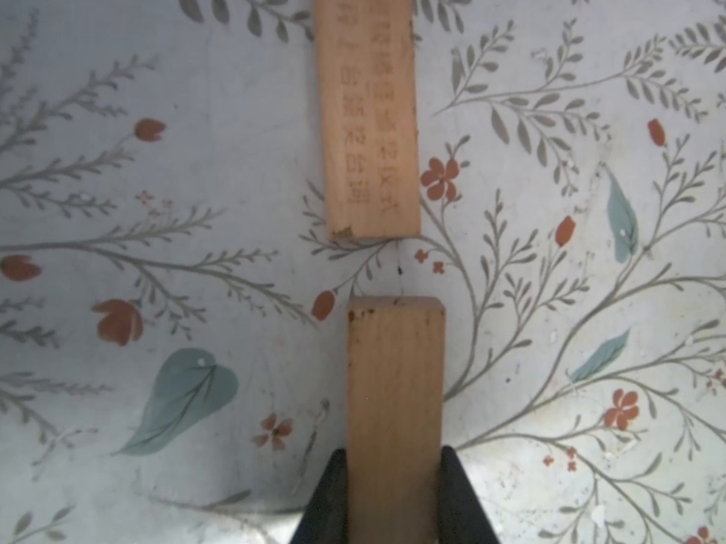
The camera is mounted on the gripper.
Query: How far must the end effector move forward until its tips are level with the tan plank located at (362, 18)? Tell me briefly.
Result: Estimated 3.4 cm.
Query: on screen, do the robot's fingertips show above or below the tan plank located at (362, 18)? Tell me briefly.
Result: In the image, the robot's fingertips are below the tan plank located at (362, 18).
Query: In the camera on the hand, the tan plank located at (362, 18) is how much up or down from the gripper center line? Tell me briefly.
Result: 10.5 cm up in the tool frame.
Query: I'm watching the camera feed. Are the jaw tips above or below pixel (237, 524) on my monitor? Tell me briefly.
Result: In the frame, the jaw tips are above pixel (237, 524).
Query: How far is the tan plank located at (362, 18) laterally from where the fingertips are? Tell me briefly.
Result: Maybe 0.7 cm to the left.
